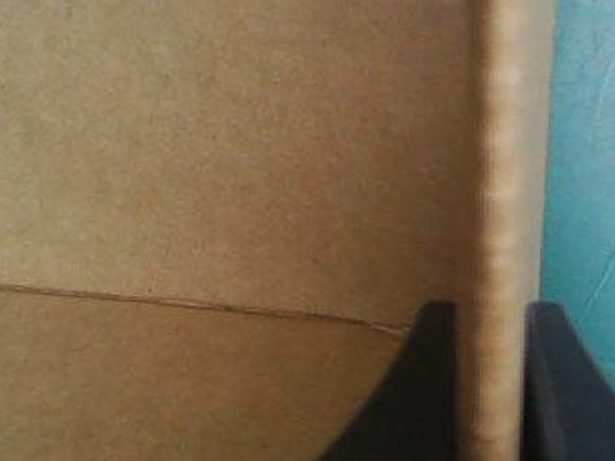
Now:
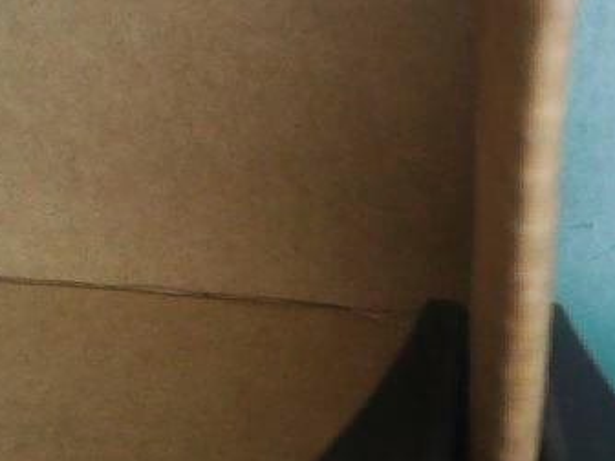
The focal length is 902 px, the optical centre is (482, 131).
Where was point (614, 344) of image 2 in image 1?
hidden
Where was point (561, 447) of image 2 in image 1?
on the gripper
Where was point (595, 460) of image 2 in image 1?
on the gripper
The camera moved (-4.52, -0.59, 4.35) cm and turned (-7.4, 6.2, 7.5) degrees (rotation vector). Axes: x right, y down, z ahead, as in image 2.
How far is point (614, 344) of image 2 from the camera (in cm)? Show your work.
Same point in image 1: hidden, so can't triangulate
Depth by eye ≈ 25.0 cm
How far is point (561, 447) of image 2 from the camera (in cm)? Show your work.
Same point in image 1: it moves with the camera, so can't triangulate
Depth by eye ≈ 8.4 cm
